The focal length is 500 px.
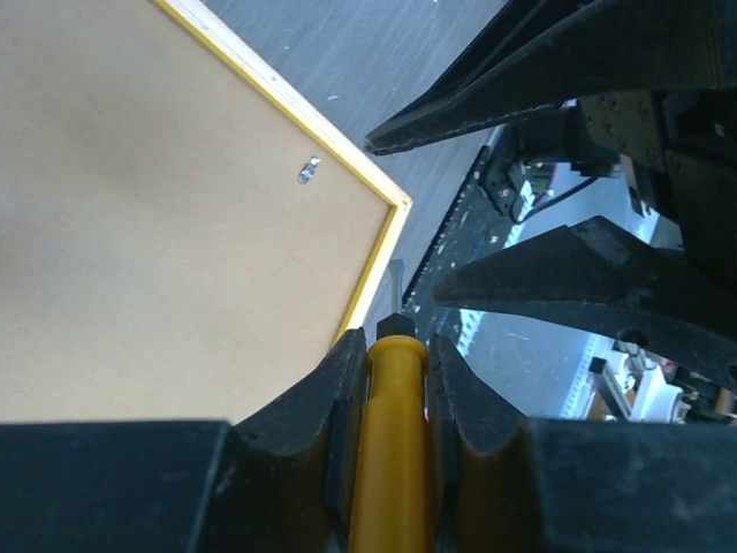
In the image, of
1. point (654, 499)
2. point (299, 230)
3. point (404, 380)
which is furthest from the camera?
point (299, 230)

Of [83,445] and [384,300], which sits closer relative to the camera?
[83,445]

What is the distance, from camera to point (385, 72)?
420mm

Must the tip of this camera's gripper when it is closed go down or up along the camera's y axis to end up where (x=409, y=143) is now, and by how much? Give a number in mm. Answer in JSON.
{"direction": "up", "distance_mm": 62}

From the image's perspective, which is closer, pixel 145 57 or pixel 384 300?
pixel 145 57

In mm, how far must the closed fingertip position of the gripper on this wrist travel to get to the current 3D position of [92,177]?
214

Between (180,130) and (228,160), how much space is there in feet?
0.117

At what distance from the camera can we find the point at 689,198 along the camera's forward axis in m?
0.136

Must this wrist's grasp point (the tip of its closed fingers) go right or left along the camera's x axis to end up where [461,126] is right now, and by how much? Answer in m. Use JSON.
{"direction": "right", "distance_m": 0.020}

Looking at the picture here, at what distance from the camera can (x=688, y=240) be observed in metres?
0.146

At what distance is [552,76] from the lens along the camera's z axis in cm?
12.0

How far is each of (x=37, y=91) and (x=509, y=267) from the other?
9.59 inches

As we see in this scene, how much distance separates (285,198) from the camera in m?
0.368

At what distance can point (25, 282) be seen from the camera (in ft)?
0.863

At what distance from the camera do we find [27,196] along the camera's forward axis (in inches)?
10.16

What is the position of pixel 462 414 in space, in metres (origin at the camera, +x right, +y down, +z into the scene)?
(0.016, 0.023, 0.081)

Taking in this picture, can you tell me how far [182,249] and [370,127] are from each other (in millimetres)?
189

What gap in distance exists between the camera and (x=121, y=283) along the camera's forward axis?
296 millimetres

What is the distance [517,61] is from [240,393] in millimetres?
311

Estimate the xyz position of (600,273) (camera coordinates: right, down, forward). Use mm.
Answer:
(79, -1, 164)

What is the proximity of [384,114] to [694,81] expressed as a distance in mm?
355

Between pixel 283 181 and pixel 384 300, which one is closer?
pixel 283 181

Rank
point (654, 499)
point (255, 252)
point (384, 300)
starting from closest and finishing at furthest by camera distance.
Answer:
point (654, 499) → point (255, 252) → point (384, 300)

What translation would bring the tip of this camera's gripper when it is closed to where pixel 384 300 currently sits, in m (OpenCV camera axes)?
(0.008, 0.003, 0.316)

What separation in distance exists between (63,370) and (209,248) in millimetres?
107

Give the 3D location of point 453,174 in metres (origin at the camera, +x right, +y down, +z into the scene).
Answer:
(0.088, -0.105, 0.508)

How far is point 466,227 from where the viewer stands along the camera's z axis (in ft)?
1.766
